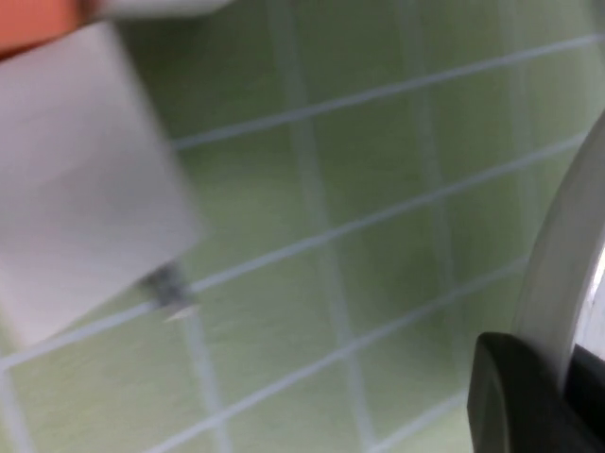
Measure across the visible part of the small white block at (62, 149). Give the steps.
Actual size ~ 5.4 cm
Endpoints: (32, 51), (109, 297)
Size in pixels = sqrt((109 - 32)**2 + (297 - 51)**2) = 258 px
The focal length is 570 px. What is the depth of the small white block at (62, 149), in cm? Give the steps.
Depth = focal length * actual size / size in pixels = 570 * 5.4 / 258 = 11.9 cm
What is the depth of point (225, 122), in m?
0.170
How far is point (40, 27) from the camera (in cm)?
11.5
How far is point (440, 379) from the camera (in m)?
0.221
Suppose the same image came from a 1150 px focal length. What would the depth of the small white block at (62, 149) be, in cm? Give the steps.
Depth = focal length * actual size / size in pixels = 1150 * 5.4 / 258 = 24.1 cm
